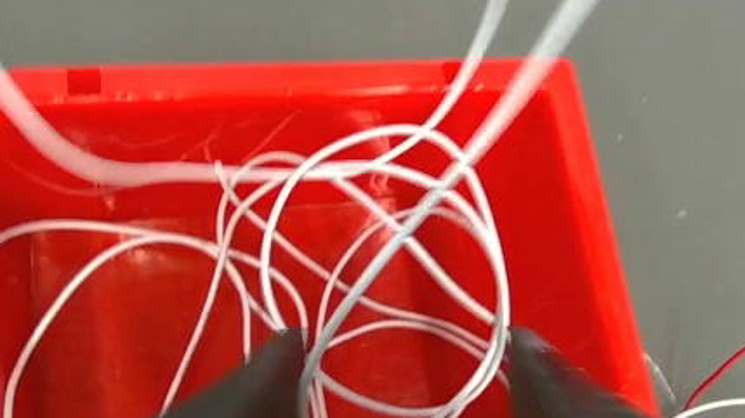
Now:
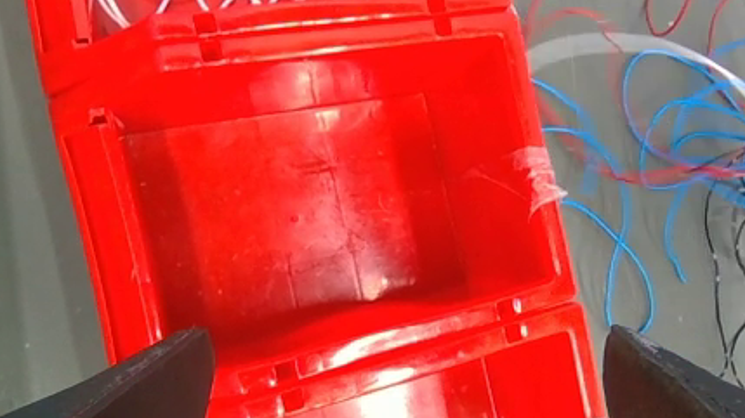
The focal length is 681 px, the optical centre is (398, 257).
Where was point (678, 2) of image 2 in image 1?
out of view
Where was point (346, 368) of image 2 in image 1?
out of view
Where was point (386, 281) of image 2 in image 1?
out of view
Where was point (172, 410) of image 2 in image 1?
on the gripper
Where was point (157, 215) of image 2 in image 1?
out of view
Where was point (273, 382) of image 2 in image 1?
out of view
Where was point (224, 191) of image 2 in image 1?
out of view
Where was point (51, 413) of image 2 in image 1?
on the gripper
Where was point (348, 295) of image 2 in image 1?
out of view
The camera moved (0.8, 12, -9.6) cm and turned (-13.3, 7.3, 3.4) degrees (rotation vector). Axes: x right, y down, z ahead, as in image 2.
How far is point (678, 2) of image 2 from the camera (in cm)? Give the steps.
In image 1: out of view, so can't triangulate
Estimated depth ≈ 40.9 cm
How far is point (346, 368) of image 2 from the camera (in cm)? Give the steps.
In image 1: out of view, so can't triangulate
Estimated depth ≈ 23.9 cm
